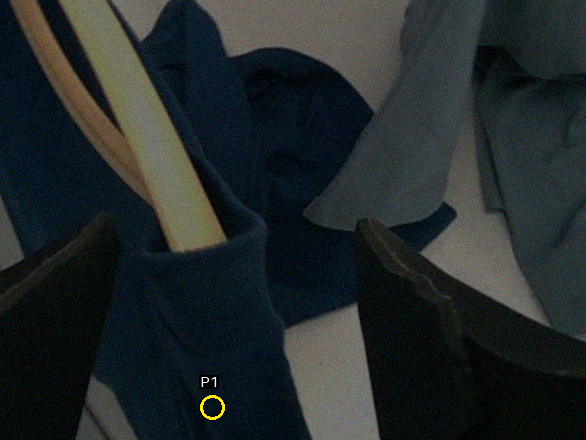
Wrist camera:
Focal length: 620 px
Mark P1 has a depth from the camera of 130 mm.
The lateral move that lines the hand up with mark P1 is 3 mm left.
